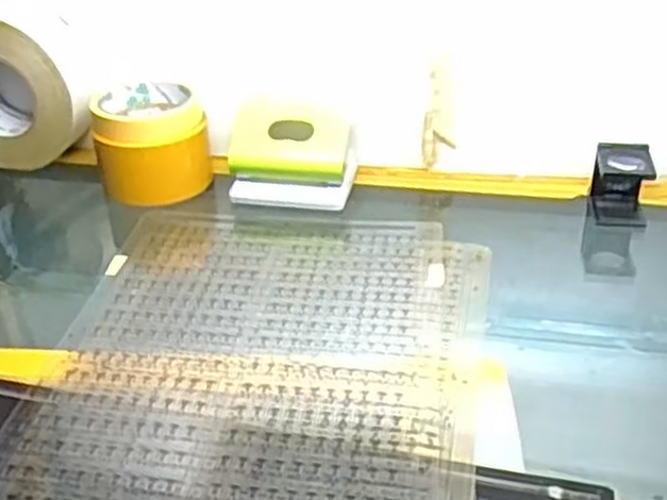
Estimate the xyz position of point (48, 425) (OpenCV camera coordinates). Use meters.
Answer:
(-0.162, 0.099, 0.442)

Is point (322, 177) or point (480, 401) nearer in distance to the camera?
point (480, 401)

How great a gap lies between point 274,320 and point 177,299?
7.6cm

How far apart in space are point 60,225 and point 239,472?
1.915 ft

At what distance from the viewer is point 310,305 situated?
535mm

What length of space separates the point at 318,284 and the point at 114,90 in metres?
0.294

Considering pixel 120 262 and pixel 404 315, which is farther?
pixel 120 262

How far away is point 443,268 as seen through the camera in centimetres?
56.9

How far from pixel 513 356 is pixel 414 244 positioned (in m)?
0.214

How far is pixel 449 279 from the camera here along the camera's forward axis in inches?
21.92

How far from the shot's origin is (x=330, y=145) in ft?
2.142

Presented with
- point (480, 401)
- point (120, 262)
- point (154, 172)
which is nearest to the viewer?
point (480, 401)

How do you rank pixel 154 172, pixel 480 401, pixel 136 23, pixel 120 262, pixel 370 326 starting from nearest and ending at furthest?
pixel 480 401, pixel 370 326, pixel 120 262, pixel 154 172, pixel 136 23

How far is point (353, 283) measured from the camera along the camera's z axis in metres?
0.557

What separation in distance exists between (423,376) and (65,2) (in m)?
0.471

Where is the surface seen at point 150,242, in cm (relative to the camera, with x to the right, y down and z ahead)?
(-14.3, -0.6, 61.1)

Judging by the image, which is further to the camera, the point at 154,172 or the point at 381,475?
the point at 154,172

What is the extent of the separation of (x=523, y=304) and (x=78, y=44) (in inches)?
19.37

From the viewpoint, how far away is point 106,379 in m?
0.474

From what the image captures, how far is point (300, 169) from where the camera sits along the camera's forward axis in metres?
0.650

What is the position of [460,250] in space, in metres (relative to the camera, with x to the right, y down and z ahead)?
(0.094, 0.000, 0.585)

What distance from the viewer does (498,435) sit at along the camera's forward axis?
1.389 feet

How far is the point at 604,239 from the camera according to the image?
2.249 ft
